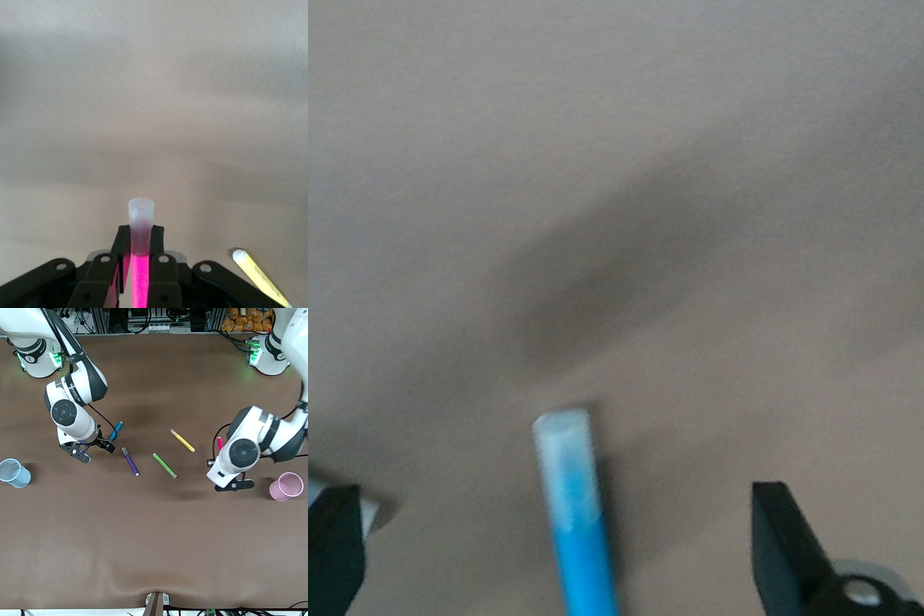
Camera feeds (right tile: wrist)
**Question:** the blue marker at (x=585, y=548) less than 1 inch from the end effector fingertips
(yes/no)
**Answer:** no

